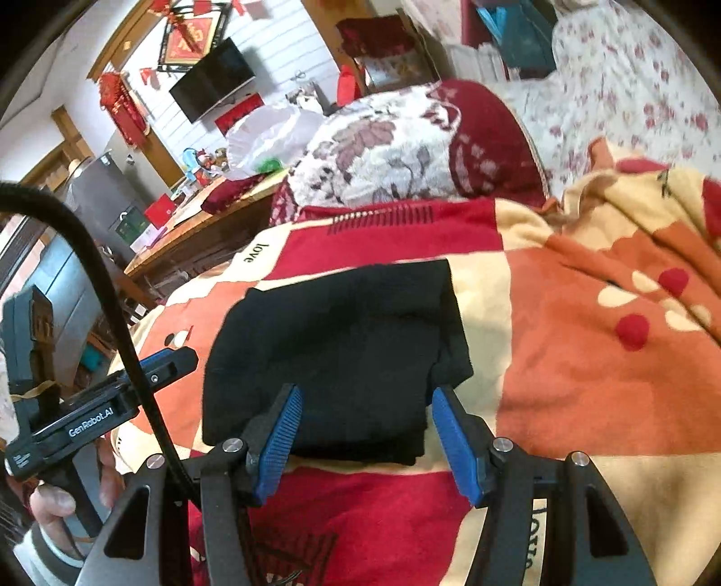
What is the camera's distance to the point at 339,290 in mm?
201

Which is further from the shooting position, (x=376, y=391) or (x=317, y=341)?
(x=317, y=341)

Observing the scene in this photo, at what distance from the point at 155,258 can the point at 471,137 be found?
1.313 metres

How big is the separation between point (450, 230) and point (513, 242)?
0.077m

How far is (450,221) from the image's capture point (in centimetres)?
32.4

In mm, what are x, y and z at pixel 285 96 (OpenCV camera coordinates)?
(-563, -1607, 1467)

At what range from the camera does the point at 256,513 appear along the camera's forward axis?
0.177 m

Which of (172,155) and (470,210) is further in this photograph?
(172,155)

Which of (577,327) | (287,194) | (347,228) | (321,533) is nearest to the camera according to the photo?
(321,533)

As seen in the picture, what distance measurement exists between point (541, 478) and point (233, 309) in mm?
272

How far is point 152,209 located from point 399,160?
1.678 m

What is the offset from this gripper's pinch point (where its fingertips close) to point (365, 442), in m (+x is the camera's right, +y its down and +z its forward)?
(0.001, 0.037, 0.024)

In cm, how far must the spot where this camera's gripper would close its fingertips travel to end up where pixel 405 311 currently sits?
7.3

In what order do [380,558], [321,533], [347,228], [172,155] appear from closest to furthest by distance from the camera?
[380,558] → [321,533] → [347,228] → [172,155]

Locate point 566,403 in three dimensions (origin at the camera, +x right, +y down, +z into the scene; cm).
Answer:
(14.9, 6.2, 15.6)

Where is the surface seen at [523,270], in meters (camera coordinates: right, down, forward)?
(0.160, -0.048, 0.240)

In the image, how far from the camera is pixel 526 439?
0.159 m

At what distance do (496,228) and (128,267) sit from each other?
1.823 metres

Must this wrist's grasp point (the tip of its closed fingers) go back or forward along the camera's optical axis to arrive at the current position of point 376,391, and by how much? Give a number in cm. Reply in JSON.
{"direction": "forward", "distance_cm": 3.6}

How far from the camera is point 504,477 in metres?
0.060

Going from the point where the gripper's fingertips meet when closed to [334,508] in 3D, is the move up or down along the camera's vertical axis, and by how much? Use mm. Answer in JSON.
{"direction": "down", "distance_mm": 102}

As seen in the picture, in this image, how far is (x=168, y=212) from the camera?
1.351 meters

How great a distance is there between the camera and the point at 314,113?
667 mm

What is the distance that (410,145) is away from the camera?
37.5 centimetres

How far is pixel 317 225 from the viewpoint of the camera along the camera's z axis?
425mm

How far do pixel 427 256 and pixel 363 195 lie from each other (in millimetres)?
197

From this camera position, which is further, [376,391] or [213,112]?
[213,112]
